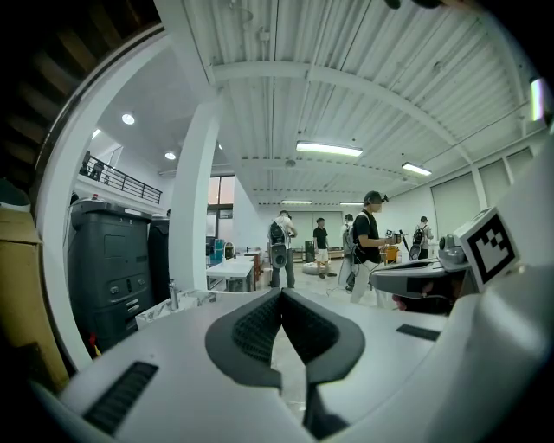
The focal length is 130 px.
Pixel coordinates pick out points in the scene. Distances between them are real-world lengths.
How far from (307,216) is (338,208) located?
137.3cm

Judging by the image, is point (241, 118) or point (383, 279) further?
point (241, 118)

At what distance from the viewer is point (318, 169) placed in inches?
114.11

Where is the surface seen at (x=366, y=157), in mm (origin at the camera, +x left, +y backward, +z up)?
(-2060, -2598, 1542)

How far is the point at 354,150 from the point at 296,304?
8.492ft

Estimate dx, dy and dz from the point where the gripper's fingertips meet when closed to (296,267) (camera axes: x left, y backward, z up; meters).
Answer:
(-0.626, -4.675, -1.652)

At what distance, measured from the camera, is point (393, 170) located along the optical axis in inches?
118.36

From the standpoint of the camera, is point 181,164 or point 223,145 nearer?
point 181,164

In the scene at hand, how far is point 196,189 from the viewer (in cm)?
94.5

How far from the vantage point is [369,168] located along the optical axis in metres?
3.033

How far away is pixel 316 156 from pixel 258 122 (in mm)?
1489

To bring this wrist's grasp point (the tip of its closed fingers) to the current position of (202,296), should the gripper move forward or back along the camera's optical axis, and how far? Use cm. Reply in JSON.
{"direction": "forward", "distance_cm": 62.2}

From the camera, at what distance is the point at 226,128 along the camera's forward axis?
1653 millimetres

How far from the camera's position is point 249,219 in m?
5.171

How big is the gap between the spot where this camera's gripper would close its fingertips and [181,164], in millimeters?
1350

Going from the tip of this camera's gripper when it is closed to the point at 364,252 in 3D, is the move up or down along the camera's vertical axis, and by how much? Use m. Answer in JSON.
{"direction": "down", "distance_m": 0.287}

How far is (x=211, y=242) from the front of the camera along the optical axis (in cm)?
399.6

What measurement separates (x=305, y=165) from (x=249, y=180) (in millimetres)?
1736

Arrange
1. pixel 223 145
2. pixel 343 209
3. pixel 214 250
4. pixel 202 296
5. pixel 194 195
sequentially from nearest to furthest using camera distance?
1. pixel 202 296
2. pixel 194 195
3. pixel 223 145
4. pixel 214 250
5. pixel 343 209

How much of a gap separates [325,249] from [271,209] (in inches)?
106.01

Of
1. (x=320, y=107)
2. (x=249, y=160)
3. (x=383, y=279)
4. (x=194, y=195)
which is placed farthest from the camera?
(x=249, y=160)

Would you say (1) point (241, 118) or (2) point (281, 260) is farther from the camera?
(2) point (281, 260)

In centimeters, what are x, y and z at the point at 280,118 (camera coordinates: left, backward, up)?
(-0.6, -167.9, 158.7)

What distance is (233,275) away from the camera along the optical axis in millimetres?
1340

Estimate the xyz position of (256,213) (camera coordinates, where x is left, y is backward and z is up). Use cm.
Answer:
(92.5, -522.1, 38.0)

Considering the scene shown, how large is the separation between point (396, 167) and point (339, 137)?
7.569 feet

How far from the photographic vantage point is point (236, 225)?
5.128 m
